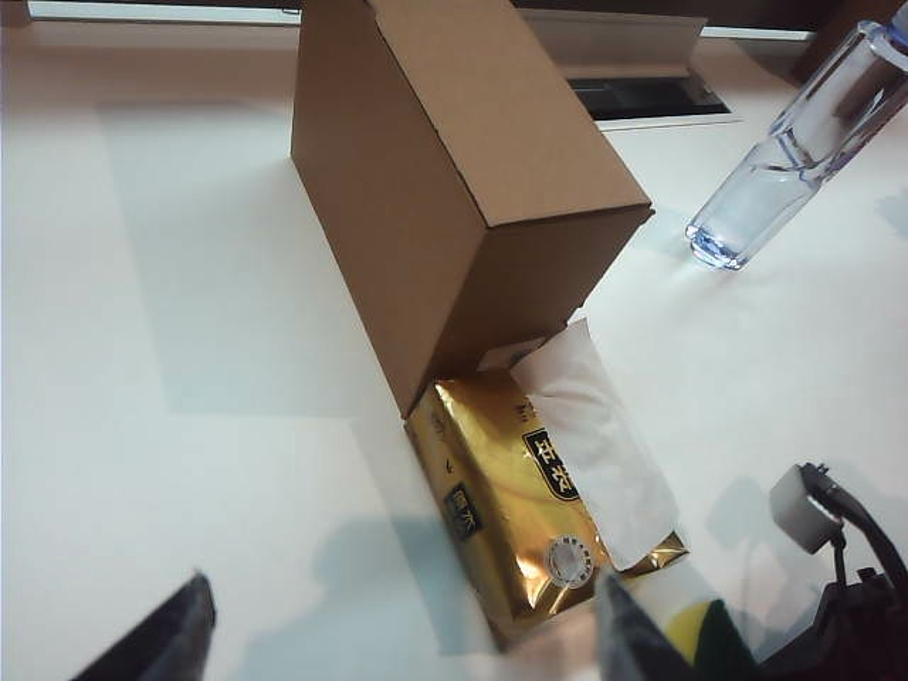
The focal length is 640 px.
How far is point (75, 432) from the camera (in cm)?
33.1
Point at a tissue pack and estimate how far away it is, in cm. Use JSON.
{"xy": [531, 549], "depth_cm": 31.3}
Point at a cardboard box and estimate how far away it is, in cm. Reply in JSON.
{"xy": [474, 202], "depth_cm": 26.5}
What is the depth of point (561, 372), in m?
0.369
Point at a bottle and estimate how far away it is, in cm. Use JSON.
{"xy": [859, 88], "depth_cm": 44.1}
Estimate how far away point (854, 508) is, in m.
0.337
